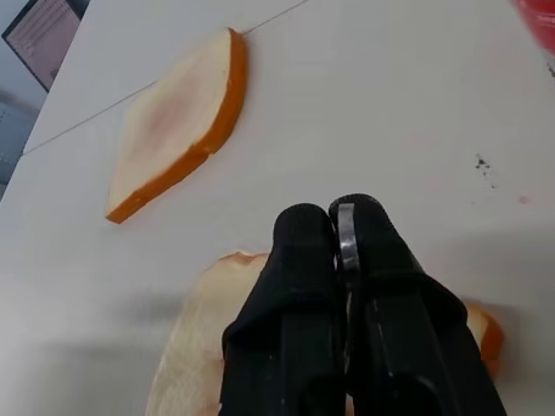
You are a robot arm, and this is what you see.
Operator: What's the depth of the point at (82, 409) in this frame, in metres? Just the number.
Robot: 0.28
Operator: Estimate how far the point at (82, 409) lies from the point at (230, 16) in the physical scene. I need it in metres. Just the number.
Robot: 0.27
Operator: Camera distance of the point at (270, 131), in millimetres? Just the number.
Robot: 252
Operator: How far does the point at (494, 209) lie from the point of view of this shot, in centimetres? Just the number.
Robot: 15
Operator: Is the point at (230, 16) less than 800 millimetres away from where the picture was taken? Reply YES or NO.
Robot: YES.
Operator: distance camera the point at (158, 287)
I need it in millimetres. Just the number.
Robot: 272
